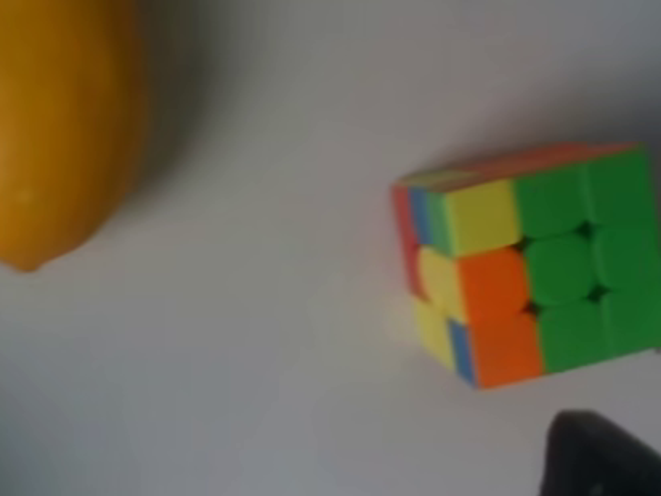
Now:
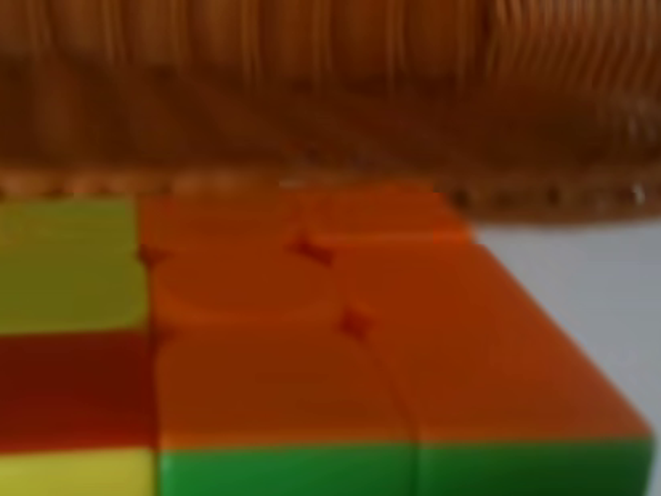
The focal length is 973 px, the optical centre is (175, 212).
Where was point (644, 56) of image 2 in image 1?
out of view
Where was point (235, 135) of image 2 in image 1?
out of view
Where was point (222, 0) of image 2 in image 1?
out of view
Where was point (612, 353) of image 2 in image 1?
out of view
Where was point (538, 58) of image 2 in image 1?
out of view
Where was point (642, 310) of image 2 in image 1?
out of view
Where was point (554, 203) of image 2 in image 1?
out of view
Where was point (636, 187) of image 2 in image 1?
out of view
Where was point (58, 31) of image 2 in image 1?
out of view
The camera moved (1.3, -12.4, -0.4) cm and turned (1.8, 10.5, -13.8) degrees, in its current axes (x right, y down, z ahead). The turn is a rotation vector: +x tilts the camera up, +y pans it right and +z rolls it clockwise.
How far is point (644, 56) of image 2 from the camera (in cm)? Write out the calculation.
Same point in image 1: out of view, so can't triangulate
Depth by eye ≈ 27.4 cm
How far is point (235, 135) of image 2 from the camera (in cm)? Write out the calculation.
Same point in image 1: out of view, so can't triangulate
Depth by eye ≈ 25.3 cm
